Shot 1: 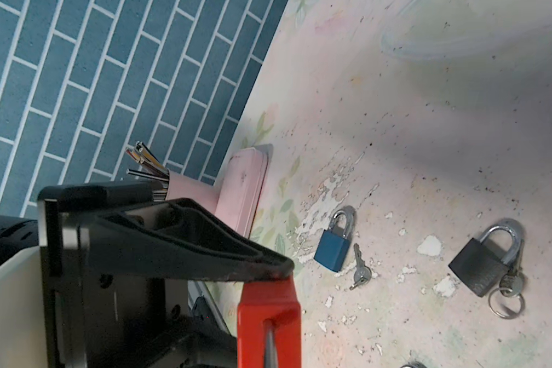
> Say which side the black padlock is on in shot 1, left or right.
right
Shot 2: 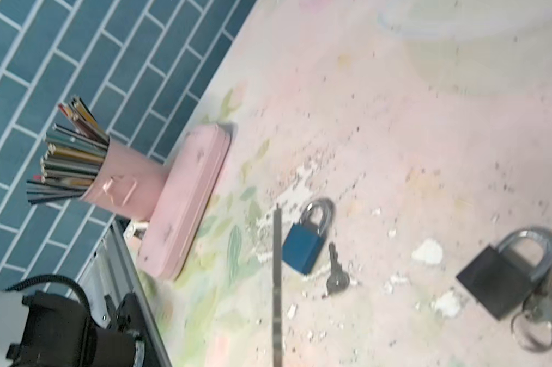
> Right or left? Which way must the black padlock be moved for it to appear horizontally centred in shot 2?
left
